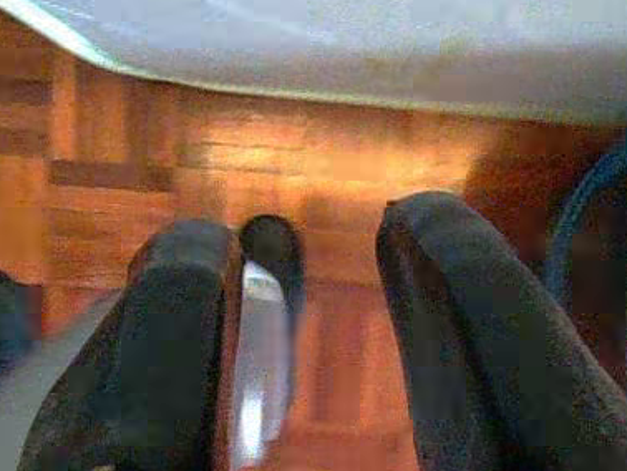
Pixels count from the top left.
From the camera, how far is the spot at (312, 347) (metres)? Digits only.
0.673

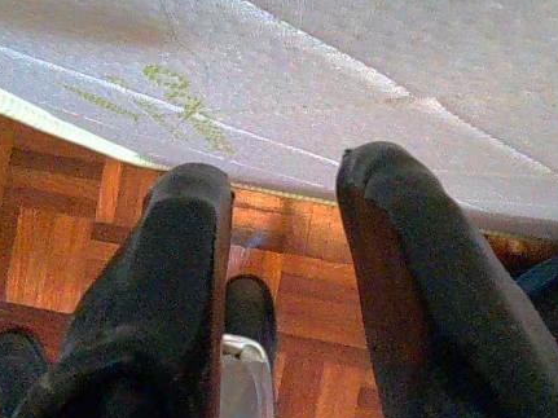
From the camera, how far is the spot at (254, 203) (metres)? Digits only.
0.677

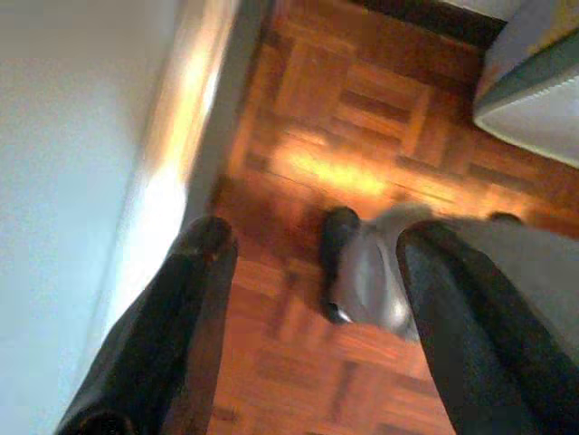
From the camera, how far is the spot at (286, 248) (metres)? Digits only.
0.631

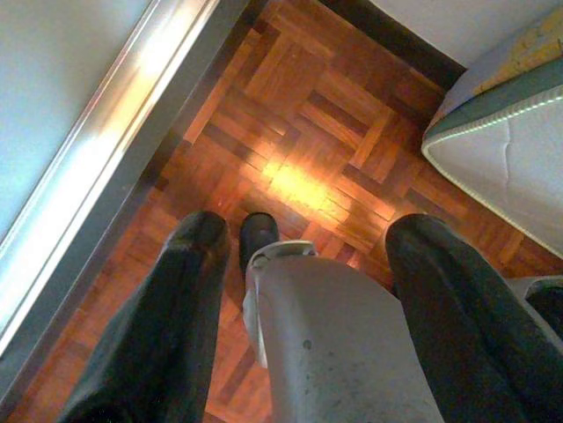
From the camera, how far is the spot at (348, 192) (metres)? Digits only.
0.642

